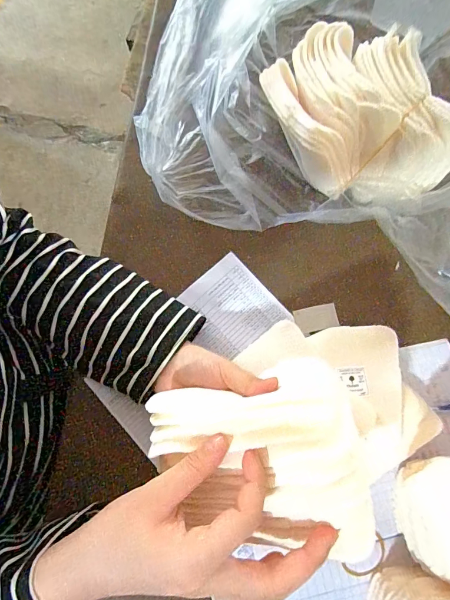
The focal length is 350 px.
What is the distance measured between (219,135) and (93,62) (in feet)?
3.51

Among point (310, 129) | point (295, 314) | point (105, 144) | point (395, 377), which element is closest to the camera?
point (310, 129)

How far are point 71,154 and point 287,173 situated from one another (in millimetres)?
1002

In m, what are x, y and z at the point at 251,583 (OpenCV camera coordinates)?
(0.016, 0.165, 0.200)

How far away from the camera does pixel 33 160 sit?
3.762 ft

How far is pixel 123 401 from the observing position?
1.198 feet

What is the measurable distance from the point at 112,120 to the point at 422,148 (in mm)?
1090

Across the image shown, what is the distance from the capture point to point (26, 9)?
123.6 cm

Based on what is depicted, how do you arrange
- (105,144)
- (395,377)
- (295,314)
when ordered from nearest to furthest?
(395,377)
(295,314)
(105,144)

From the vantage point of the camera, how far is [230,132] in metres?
0.41

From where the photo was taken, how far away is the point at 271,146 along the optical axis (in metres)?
0.41

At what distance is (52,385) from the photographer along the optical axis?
369 mm

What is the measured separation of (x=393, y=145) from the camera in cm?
32.2

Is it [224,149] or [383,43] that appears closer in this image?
[383,43]

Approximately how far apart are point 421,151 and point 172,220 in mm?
254

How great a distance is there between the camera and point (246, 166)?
1.330 ft

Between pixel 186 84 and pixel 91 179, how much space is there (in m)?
0.95

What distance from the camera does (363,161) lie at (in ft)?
1.10

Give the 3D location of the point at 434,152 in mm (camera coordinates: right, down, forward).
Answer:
(194, -136, 321)

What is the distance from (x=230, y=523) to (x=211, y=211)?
30.3 centimetres

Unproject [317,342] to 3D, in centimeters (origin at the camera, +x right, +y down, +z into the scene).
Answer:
(9.7, 4.5, 36.3)

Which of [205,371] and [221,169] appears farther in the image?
[221,169]

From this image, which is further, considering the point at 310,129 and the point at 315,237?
the point at 315,237
